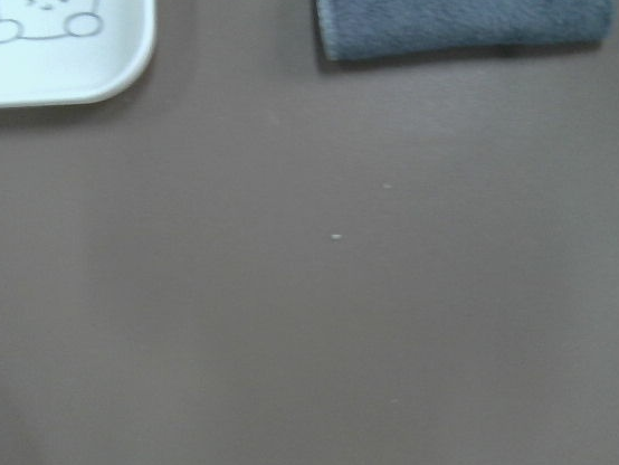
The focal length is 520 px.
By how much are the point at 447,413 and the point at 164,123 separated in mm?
180

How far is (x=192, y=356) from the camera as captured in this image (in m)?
0.23

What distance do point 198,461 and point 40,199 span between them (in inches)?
5.55

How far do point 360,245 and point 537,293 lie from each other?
0.252 ft

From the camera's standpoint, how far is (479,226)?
22.5 centimetres

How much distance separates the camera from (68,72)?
9.65 inches

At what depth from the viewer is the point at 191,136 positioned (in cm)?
23.9

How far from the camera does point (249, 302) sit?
229 mm

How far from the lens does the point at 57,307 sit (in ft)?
0.77

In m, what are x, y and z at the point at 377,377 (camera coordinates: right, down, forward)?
(0.029, 0.062, 0.222)

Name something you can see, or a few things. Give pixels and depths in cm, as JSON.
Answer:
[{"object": "cream tray", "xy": [39, 34], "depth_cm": 24.9}, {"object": "grey cloth", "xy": [463, 5], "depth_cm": 21.9}]

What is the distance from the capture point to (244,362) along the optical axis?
22.7 cm

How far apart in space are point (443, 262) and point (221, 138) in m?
0.11

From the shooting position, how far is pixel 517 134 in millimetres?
227

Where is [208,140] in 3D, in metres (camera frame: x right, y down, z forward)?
(-0.047, -0.043, 0.239)
